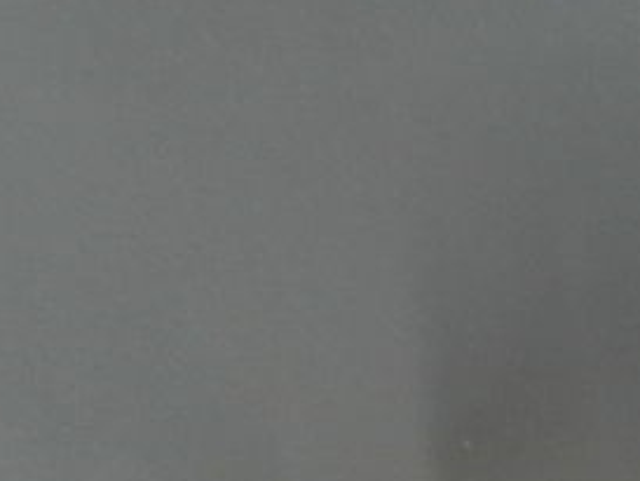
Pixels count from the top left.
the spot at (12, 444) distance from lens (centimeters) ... 23
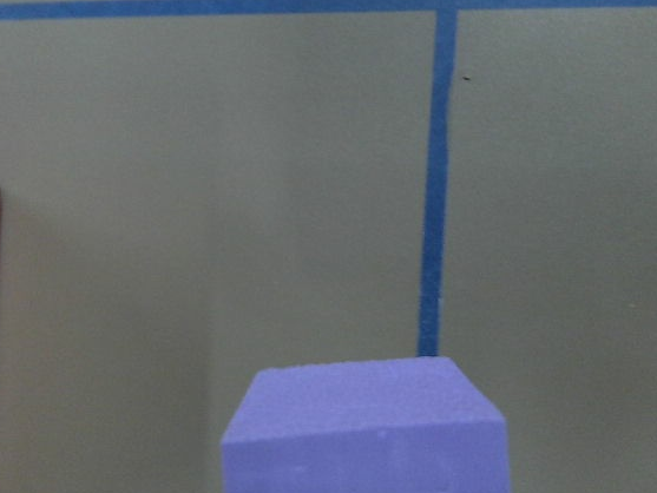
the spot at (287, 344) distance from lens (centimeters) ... 28
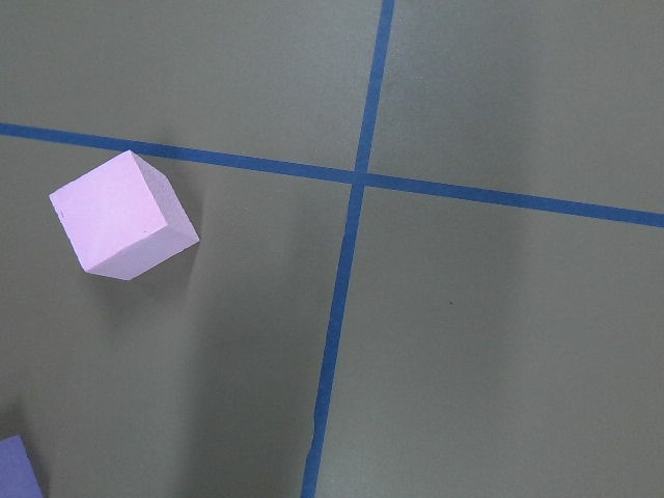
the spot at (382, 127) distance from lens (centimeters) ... 37
